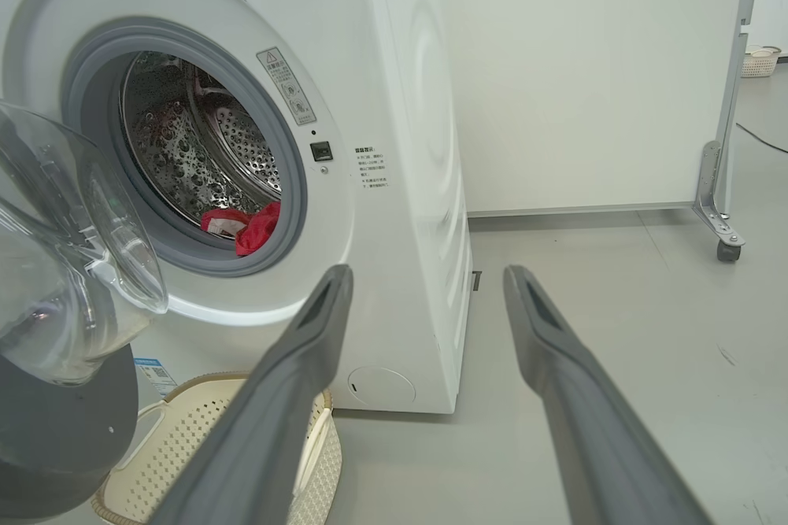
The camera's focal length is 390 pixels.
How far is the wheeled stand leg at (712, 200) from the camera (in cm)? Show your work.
Real span: about 25.1 cm
Endpoints: (702, 159), (727, 261)
Span in pixels = sqrt((727 - 702)^2 + (261 - 159)^2) = 105 px
Depth = focal length * real span / span in pixels = 390 * 25.1 / 105 = 93.2 cm
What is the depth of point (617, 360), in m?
0.700
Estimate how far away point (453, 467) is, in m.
0.584
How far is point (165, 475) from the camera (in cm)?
56.3
